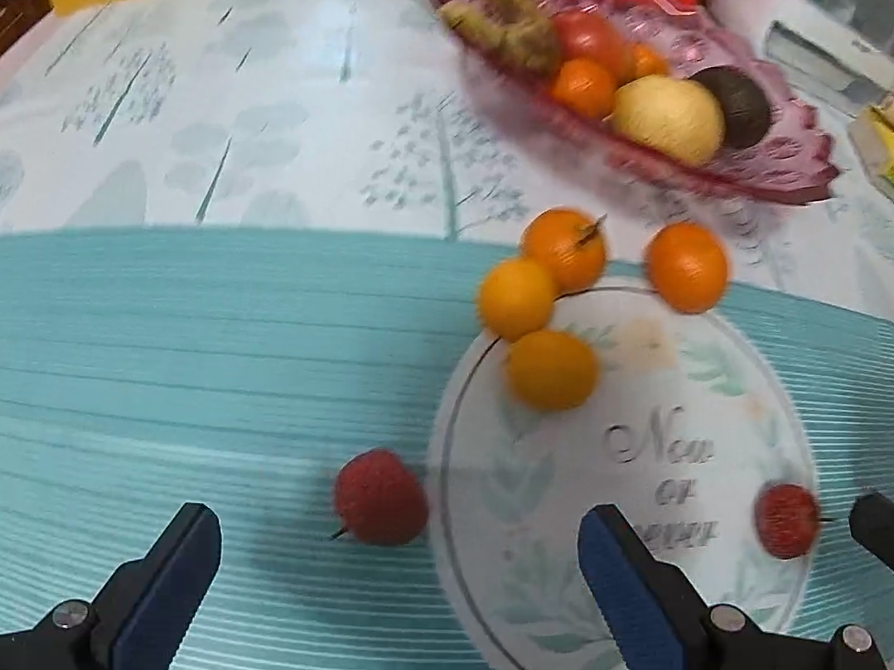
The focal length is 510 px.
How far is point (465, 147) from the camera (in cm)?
26.8
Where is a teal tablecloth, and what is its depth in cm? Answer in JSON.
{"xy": [65, 394], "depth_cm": 19.5}
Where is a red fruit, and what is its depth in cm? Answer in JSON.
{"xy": [380, 498], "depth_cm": 15.8}
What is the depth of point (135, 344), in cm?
20.7
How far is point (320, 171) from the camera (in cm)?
25.4
